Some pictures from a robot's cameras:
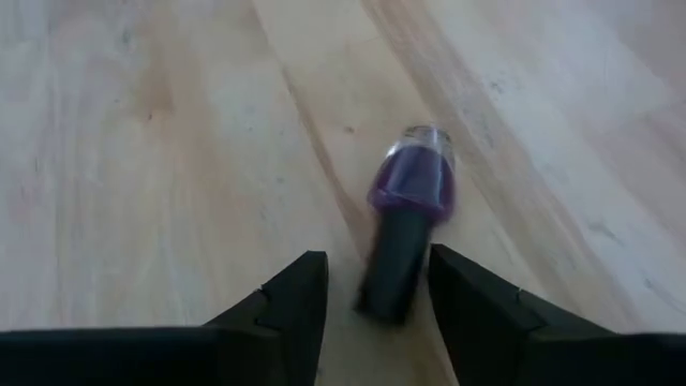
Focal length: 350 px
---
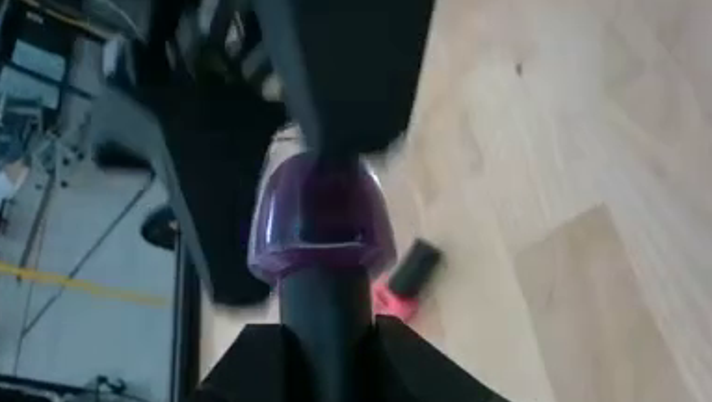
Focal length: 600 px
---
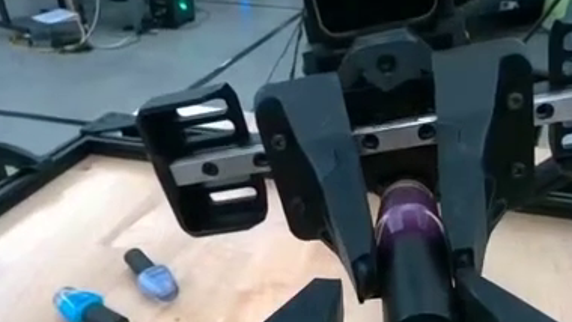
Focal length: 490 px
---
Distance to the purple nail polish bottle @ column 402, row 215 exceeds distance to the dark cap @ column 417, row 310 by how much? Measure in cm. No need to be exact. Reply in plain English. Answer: Around 3 cm, I think.
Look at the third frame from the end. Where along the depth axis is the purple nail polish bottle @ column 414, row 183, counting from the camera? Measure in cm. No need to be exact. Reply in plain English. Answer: I'd say 10 cm.
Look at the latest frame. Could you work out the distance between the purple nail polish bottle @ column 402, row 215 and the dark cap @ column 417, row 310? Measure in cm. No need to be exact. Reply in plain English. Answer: About 4 cm.
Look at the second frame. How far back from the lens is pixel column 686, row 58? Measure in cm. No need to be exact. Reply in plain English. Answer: Its depth is about 26 cm.
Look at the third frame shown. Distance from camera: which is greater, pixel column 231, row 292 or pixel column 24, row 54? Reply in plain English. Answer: Pixel column 24, row 54 lies farther out.
